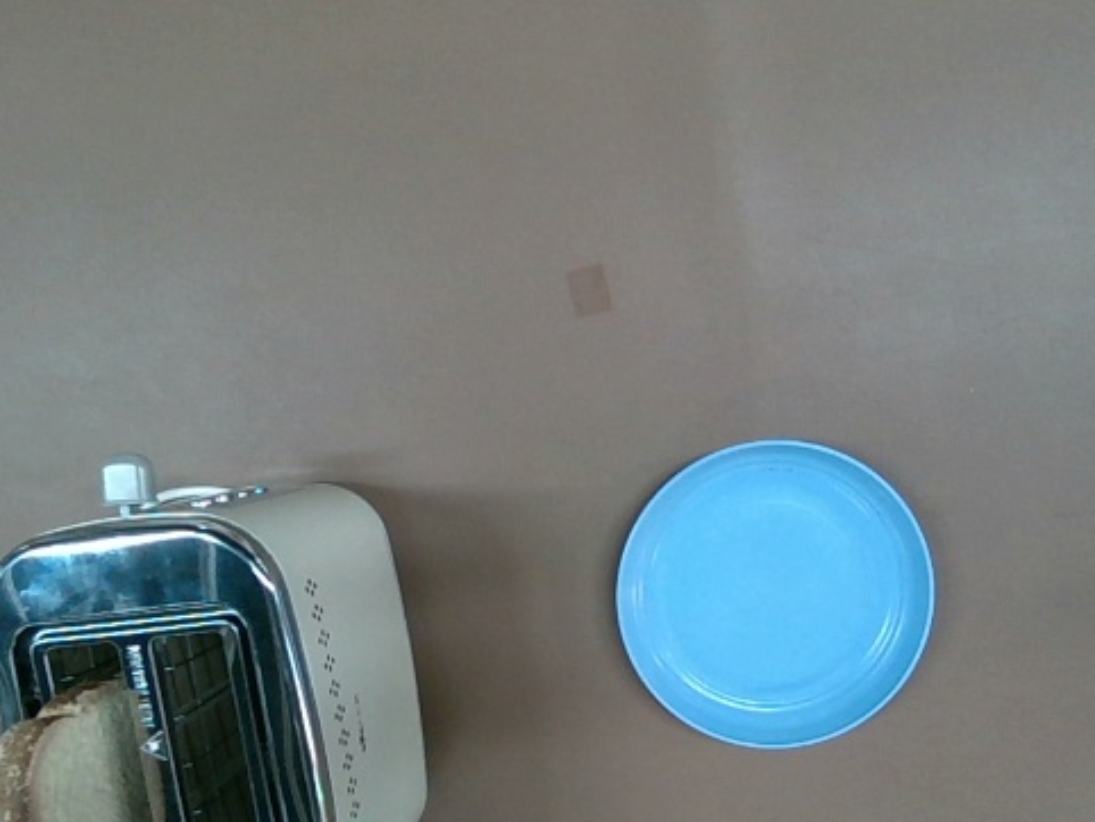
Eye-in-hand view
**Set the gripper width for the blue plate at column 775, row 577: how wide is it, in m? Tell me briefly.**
0.199 m, roughly.

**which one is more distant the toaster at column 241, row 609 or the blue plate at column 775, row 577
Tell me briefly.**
The blue plate is deeper.

